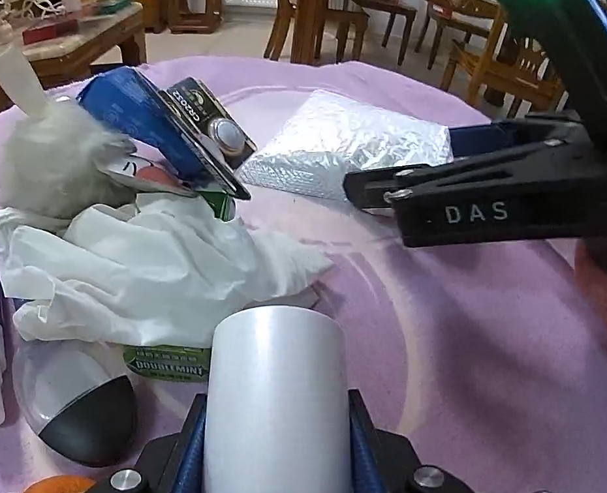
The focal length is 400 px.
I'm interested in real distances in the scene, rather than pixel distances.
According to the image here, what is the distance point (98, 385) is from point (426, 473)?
90mm

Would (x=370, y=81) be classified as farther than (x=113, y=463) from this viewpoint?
Yes

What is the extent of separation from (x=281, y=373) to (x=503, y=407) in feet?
0.304

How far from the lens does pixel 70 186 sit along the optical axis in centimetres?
13.4

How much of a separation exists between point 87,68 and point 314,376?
1.719 meters

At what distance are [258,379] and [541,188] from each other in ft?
0.294

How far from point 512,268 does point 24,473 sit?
8.70 inches

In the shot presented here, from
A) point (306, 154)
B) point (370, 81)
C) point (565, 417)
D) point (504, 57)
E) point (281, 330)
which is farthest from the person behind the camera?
point (504, 57)

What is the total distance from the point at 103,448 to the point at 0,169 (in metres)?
0.113

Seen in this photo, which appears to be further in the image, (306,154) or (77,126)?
(306,154)

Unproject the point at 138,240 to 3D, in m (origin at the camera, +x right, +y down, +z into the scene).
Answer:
(-0.048, -0.003, 0.113)

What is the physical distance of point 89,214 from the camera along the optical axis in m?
0.118

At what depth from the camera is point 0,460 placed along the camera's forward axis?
0.091 metres

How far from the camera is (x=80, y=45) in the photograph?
1.254 m

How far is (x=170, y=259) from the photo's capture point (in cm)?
11.1

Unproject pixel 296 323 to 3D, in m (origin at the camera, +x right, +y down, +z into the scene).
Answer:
(-0.002, 0.019, 0.100)

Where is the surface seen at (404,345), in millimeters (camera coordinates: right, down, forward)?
(38, 37, 146)

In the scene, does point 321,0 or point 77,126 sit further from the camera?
point 321,0

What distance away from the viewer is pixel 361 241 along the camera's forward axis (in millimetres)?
181

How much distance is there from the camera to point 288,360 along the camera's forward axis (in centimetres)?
9.4

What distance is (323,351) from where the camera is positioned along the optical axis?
9.9cm

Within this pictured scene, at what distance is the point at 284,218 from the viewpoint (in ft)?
0.612

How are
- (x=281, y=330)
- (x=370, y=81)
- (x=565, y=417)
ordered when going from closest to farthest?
1. (x=281, y=330)
2. (x=565, y=417)
3. (x=370, y=81)
